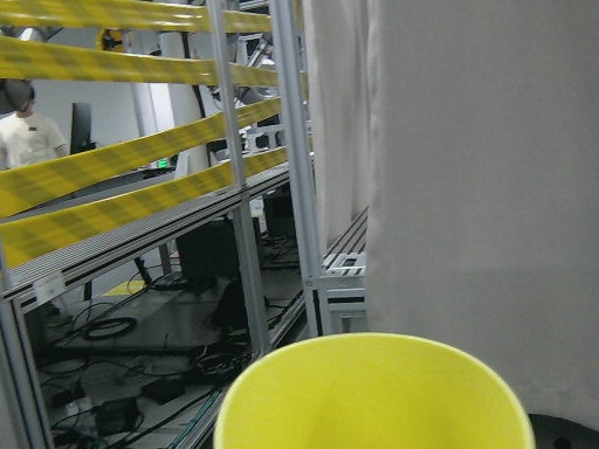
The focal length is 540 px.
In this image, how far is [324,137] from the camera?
0.917 metres

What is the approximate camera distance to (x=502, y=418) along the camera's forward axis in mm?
126

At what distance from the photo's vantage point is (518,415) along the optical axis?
0.394 feet

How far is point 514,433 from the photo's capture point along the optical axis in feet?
0.396

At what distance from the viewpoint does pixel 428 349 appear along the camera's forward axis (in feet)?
0.484

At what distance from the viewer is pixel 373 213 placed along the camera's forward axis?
2.321 ft

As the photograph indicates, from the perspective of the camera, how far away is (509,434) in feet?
0.403

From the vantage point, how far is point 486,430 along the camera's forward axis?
0.132 meters

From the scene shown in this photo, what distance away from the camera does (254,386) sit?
0.460ft
